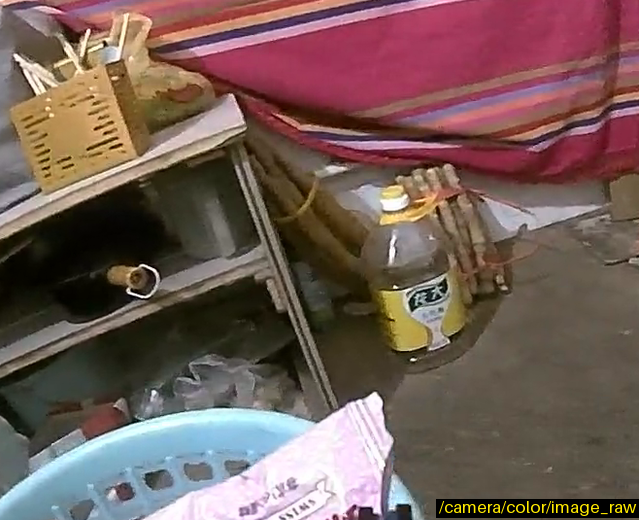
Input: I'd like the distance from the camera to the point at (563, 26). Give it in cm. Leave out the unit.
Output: 112.2
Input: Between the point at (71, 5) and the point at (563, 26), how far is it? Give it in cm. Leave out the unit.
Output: 95.2
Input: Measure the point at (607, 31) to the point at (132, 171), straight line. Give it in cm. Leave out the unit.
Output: 103.1
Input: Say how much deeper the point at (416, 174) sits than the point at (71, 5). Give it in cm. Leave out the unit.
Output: 17.7
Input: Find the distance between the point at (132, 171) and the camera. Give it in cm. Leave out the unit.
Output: 71.6
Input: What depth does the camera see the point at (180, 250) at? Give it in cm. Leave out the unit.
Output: 90.4
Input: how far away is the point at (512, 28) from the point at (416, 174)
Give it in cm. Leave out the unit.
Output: 37.1
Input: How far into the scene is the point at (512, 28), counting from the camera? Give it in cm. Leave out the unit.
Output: 110.3
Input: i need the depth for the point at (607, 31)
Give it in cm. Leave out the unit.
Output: 114.6
